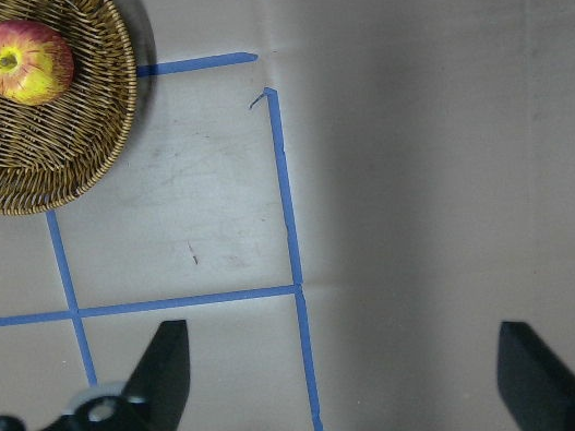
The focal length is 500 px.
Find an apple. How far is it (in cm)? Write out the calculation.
Position in the image: (22, 59)
Opposite edges: (15, 101), (31, 20)
Span in pixels = √((31 − 15)² + (101 − 20)²) = 83 px
Actual span ≈ 6.7 cm
Depth = focal length × actual span / span in pixels = 500 × 6.7 / 83 = 40.4 cm
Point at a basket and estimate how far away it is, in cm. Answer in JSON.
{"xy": [24, 160], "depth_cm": 48.7}
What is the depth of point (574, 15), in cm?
45.9
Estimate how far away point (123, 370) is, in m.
0.544
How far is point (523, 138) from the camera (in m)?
0.483
